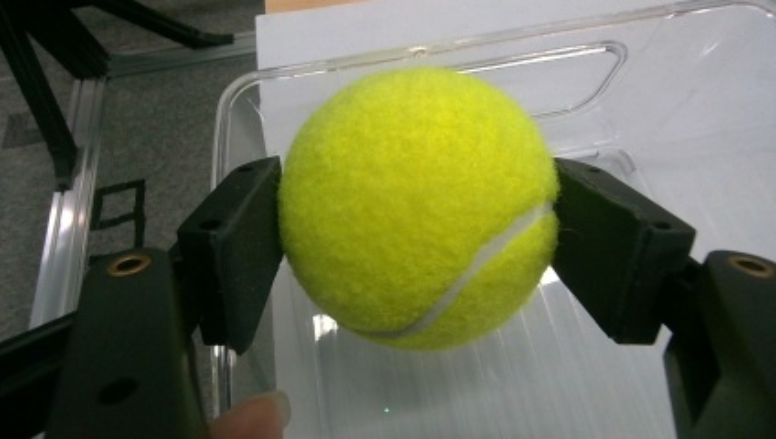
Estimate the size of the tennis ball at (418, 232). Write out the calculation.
Physical span ≈ 6.5 cm
Edge pixels: (418, 68), (418, 348)
Span in pixels = 348 - 68 = 280 px
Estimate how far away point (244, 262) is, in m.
0.082
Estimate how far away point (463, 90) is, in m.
0.089
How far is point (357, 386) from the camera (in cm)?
14.1
